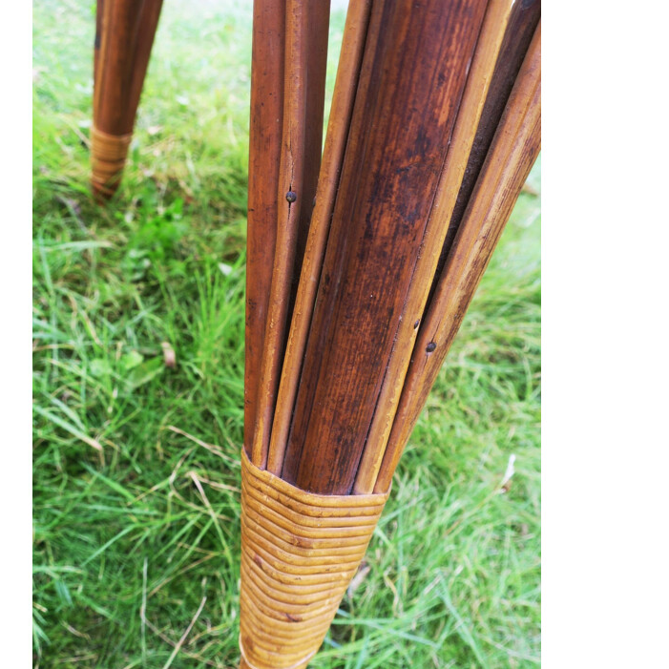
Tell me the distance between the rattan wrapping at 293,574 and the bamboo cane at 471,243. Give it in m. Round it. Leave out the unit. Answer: 0.16
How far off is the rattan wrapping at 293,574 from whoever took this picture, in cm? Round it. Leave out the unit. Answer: 38
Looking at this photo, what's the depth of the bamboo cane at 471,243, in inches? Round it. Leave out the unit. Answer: 14
